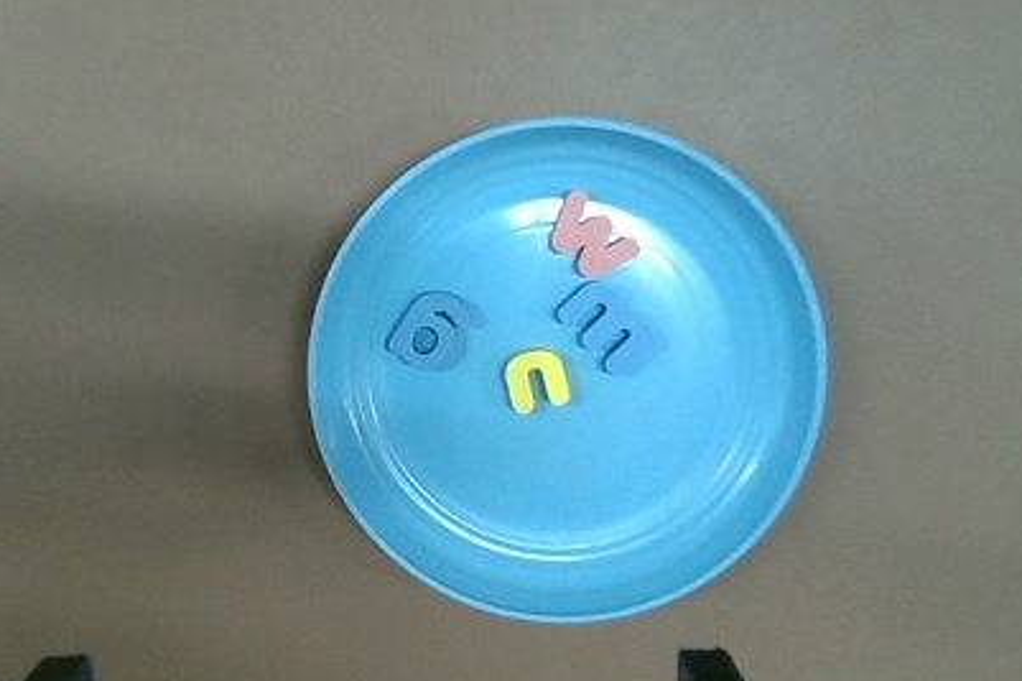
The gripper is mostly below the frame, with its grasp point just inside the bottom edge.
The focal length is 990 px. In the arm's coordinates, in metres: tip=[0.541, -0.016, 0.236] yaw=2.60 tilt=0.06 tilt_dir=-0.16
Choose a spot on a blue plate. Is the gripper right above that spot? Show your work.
Blue plate: pixel (569, 350)
Going straight down, the gripper lands at: (451, 374)
Gap right in the image ≈ 0.047 m
Gap up in the image ≈ 0.009 m
Image right, in the arm's axes = (cos(yaw), sin(yaw)) = (cos(2.60), sin(2.60)) = (-0.857, 0.516)
Image up, in the arm's axes = (-sin(yaw), cos(yaw)) = (-0.516, -0.857)
Move = gap right × image right + gap up × image up = 0.047 × (-0.857, 0.516) + 0.009 × (-0.516, -0.857) = (-0.045, 0.017) m
Target = tip + move = (0.541, -0.016) + (-0.045, 0.017) = (0.496, 0.001) m
Distance to move = √((-0.045)² + 0.017²) = 0.048 m
Lined up (within 0.02 m)? 0.048 ≥ 0.02, so no
